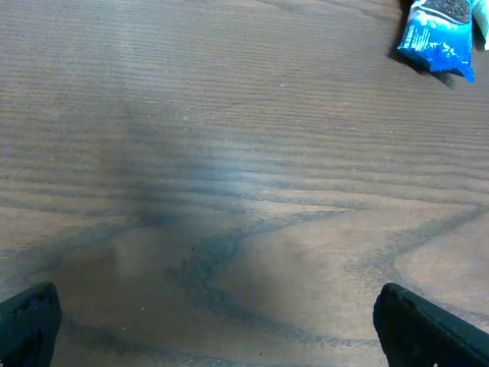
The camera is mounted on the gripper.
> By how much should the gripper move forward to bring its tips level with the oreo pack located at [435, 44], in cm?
I'd say 21.6 cm.
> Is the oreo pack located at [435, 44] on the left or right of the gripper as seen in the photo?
I'm going with right.
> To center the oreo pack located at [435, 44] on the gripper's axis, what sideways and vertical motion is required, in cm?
It's 17.7 cm right and 5.8 cm up in the gripper's frame.
